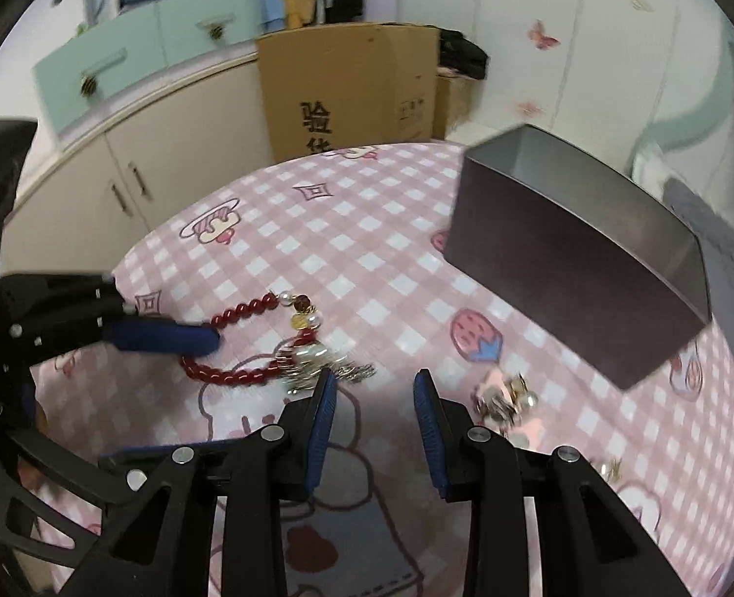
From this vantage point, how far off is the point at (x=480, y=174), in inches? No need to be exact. It's about 5 inches away.
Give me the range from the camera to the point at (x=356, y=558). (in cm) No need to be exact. Estimated at 8 centimeters.
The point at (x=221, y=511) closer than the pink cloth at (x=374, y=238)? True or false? True
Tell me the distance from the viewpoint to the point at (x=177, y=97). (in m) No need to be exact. Its depth is about 0.53 meters.
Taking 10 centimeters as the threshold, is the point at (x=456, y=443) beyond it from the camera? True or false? False
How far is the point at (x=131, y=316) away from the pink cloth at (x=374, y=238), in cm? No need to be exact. That's roughly 14 centimeters.
